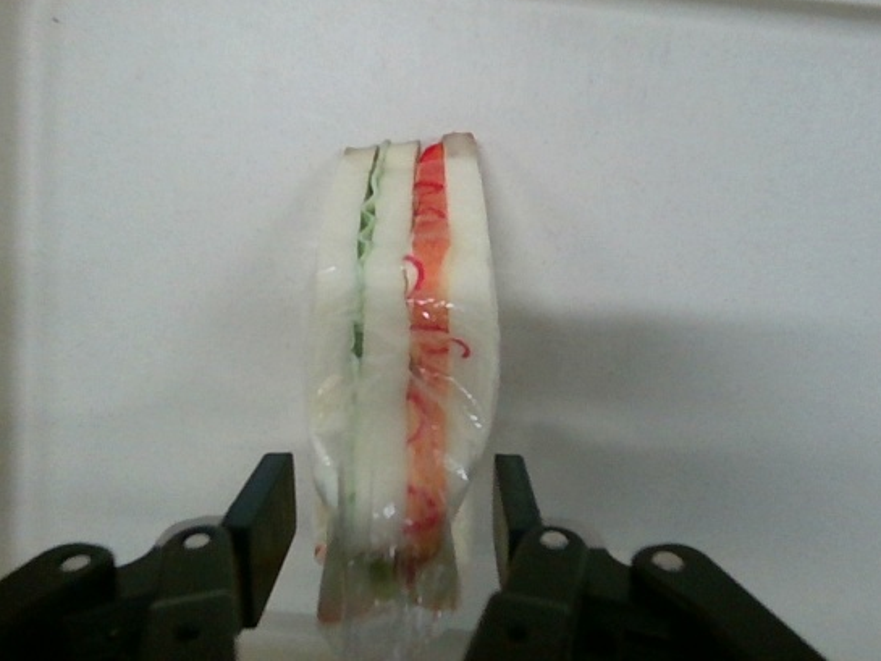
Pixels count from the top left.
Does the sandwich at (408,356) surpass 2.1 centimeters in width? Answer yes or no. yes
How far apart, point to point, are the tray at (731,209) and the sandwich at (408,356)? 14.1 centimeters
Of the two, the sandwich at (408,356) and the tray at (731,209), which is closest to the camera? the sandwich
